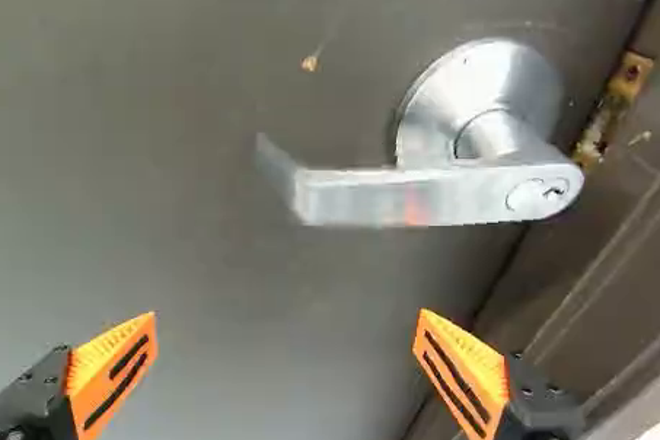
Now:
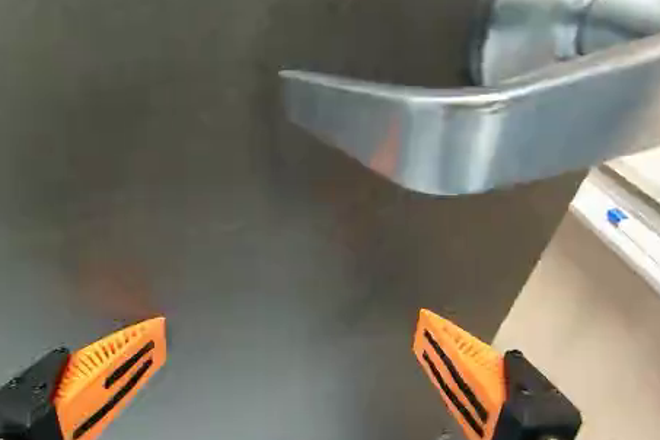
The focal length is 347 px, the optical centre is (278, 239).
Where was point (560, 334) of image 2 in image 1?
hidden
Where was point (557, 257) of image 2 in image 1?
hidden
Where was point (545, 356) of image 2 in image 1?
hidden
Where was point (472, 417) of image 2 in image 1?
on the gripper
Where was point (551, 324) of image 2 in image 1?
hidden
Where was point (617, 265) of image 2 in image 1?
hidden
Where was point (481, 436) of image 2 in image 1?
on the gripper
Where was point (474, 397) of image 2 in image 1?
on the gripper
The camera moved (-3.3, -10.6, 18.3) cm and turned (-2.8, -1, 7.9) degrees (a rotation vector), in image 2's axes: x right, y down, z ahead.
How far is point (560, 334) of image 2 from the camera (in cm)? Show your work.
Same point in image 1: hidden, so can't triangulate
Depth ≈ 79.5 cm
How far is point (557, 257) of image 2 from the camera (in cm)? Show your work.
Same point in image 1: hidden, so can't triangulate
Depth ≈ 77.0 cm
